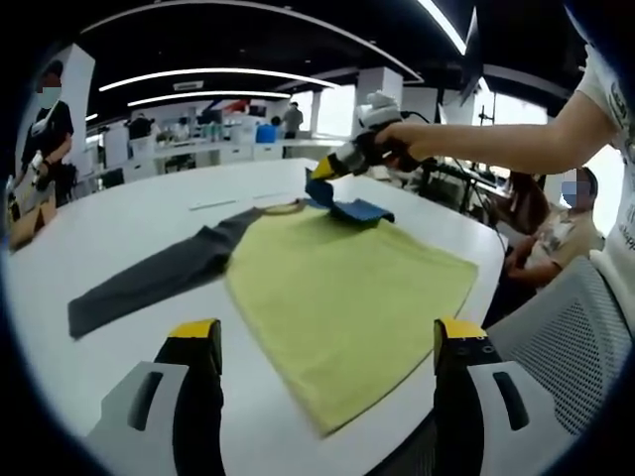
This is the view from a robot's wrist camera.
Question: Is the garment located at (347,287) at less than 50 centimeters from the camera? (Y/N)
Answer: Y

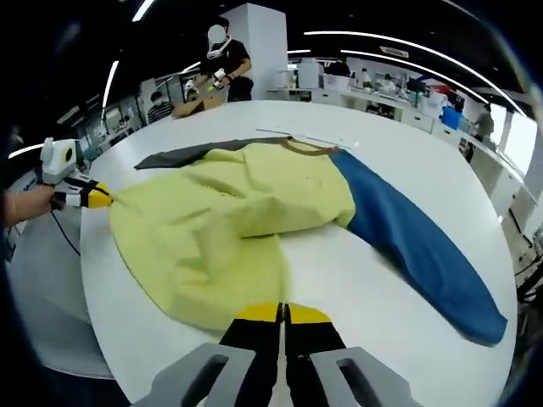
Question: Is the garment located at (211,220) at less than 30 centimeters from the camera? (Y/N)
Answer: Y

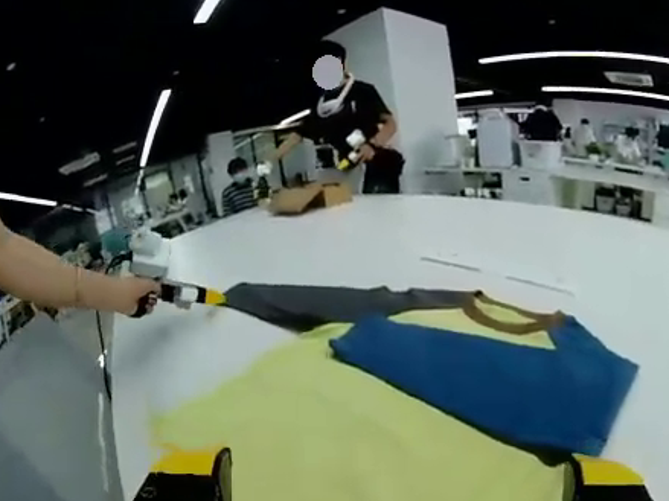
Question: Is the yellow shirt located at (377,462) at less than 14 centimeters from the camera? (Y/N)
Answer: N

